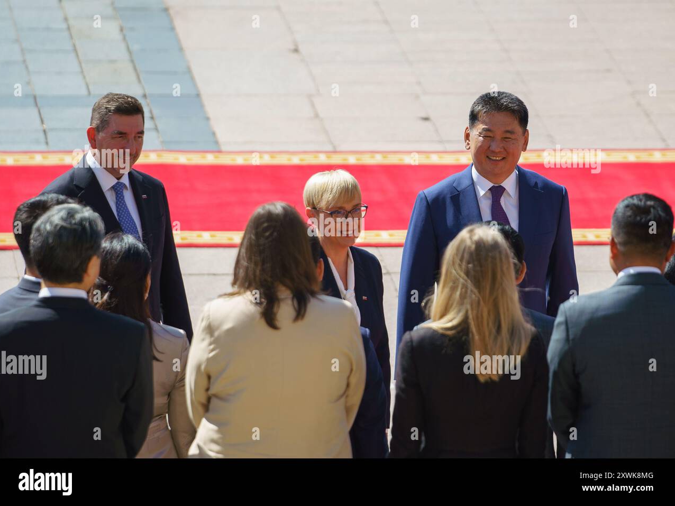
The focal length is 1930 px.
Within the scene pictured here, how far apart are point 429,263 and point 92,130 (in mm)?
1843

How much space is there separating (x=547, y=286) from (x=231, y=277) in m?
6.82

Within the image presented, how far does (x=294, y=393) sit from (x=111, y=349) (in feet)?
2.16

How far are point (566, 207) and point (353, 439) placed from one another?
2489mm

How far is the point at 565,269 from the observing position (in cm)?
956

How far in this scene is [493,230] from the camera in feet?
22.3

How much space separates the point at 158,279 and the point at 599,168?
11582 mm

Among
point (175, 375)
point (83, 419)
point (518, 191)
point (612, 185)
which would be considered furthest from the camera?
point (612, 185)

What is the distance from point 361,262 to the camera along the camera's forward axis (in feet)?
30.1

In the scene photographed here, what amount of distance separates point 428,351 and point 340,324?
356 millimetres

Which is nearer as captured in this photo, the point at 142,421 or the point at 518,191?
the point at 142,421

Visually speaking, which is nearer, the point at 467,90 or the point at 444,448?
the point at 444,448

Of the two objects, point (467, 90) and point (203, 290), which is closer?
point (203, 290)

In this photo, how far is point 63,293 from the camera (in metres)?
6.45

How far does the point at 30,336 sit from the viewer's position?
20.7ft

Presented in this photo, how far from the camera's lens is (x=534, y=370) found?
261 inches

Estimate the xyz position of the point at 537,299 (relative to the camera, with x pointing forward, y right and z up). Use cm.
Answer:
(920, 95, -22)

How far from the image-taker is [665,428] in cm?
675

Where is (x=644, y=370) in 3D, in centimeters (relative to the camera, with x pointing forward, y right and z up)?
(669, 106, -41)

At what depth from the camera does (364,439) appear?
25.1 ft

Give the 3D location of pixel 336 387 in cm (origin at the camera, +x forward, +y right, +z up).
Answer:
(678, 0, -47)

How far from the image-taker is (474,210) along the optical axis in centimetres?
950

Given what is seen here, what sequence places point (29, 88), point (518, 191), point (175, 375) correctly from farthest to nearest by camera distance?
point (29, 88) → point (518, 191) → point (175, 375)
